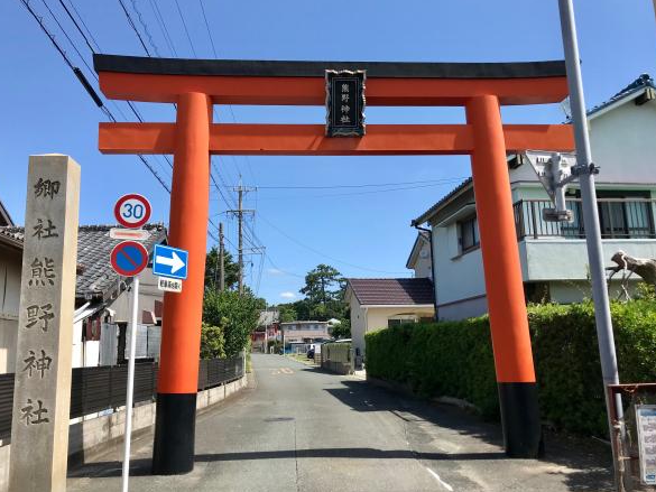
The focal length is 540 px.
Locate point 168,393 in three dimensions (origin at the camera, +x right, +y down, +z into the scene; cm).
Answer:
(-229, 213, 787)

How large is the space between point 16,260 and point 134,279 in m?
3.86

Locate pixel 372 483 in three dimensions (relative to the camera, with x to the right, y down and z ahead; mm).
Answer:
(580, 3067, 7031)

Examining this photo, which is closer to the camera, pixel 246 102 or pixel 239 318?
pixel 246 102

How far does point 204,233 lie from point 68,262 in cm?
247

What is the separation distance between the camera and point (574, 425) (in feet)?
30.4

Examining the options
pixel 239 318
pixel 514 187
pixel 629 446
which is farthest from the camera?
pixel 239 318

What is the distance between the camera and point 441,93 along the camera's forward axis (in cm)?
942

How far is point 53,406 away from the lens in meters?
5.94

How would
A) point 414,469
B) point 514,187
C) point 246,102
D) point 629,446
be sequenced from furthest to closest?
1. point 514,187
2. point 246,102
3. point 414,469
4. point 629,446

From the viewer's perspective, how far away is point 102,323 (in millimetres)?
13175

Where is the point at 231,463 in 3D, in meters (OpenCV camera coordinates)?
(-1.47, 3.31, 8.32)

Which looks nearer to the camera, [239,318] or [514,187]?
[514,187]

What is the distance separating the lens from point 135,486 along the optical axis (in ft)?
23.2

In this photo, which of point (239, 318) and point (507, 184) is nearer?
point (507, 184)

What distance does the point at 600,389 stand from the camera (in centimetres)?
863

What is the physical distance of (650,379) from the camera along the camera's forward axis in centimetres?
738

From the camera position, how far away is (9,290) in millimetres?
9314

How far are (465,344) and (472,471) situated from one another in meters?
5.94

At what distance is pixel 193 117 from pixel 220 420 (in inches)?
311

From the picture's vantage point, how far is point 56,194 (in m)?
6.41

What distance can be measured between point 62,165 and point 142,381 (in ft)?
23.1

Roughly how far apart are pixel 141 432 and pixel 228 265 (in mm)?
40116
